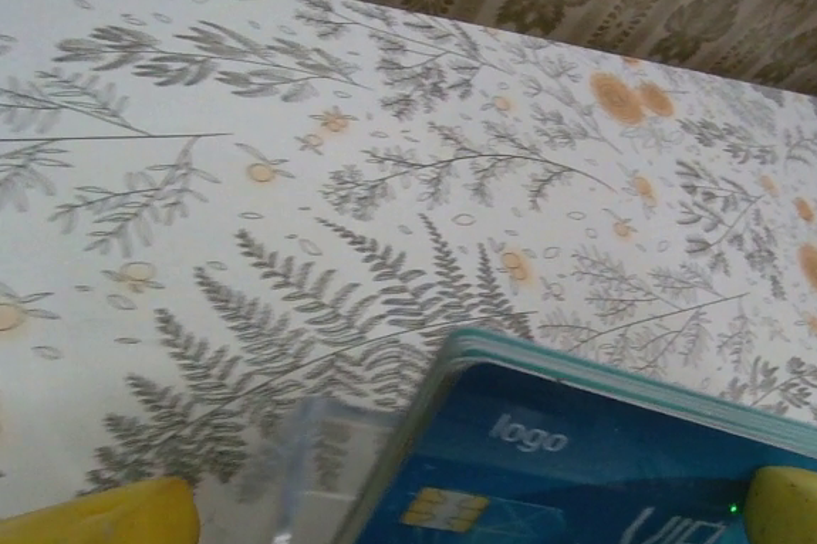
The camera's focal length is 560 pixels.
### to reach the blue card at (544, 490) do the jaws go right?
yes

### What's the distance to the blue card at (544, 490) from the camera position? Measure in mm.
82 millimetres

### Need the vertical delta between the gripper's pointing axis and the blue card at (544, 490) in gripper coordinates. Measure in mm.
up: 11 millimetres

